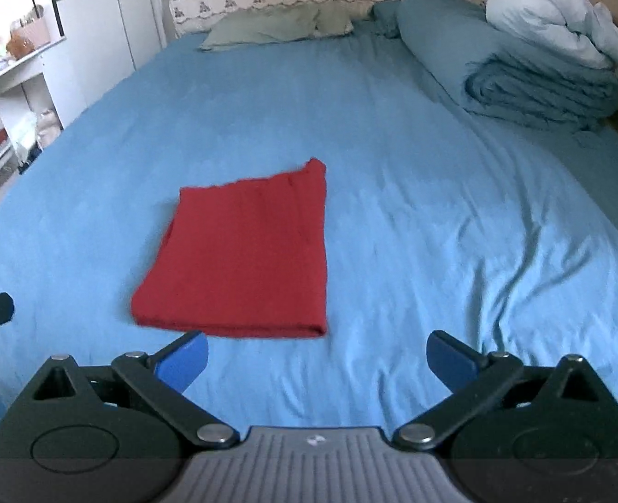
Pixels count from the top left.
The surface at column 246, row 168 is how far from the surface at column 518, row 328?
A. 455.3 centimetres
B. 50.8 centimetres
C. 219.1 centimetres
D. 105.5 centimetres
B
What's the camera depth reading for the surface at column 540, row 161?
A. 27.4 centimetres
B. 57.1 centimetres
C. 39.5 centimetres
D. 82.4 centimetres
B
Which would the camera see as farther away: the surface at column 246, row 168 or the surface at column 325, row 246?
A. the surface at column 246, row 168
B. the surface at column 325, row 246
A
Of the surface at column 518, row 328 and the surface at column 301, row 217, which has the smaller depth?
A. the surface at column 301, row 217
B. the surface at column 518, row 328
B
